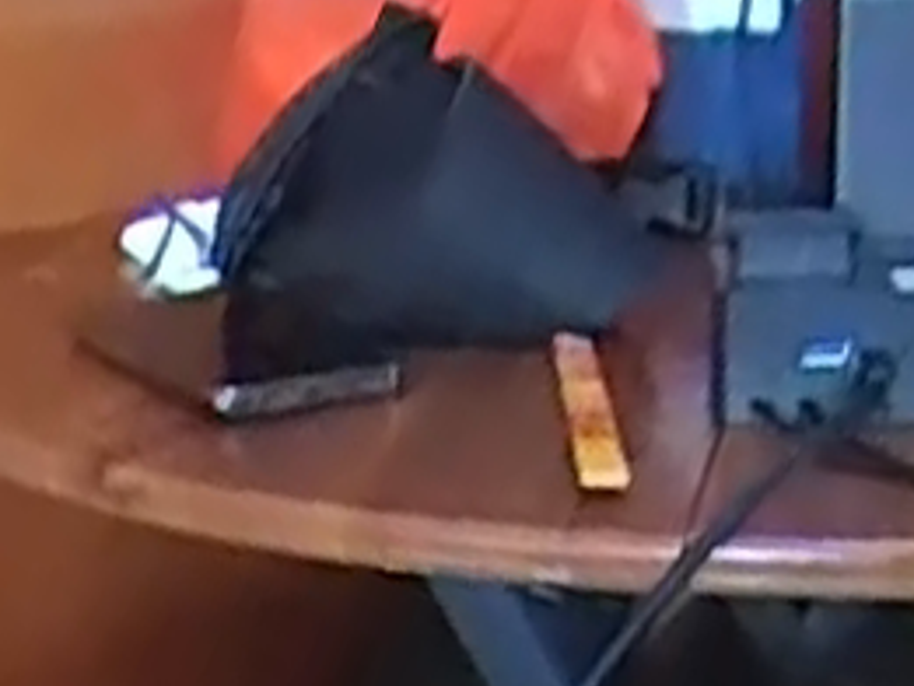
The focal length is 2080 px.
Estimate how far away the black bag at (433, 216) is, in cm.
86.7
